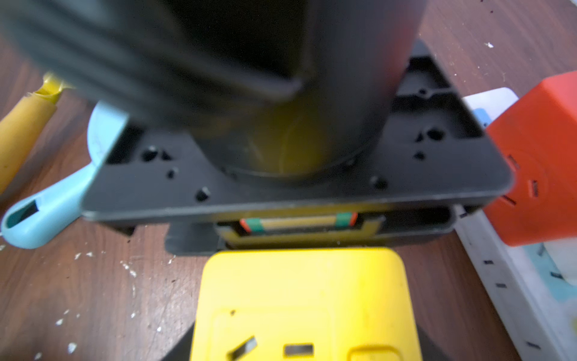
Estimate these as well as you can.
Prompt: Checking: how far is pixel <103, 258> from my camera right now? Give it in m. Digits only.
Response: 0.150

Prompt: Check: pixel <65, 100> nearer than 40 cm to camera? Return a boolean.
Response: True

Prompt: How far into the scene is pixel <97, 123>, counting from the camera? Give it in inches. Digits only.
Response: 6.2

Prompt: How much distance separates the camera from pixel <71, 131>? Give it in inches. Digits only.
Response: 7.6

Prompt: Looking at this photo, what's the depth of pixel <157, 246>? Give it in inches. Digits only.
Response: 6.0

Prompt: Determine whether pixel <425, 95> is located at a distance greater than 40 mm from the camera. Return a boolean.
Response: True

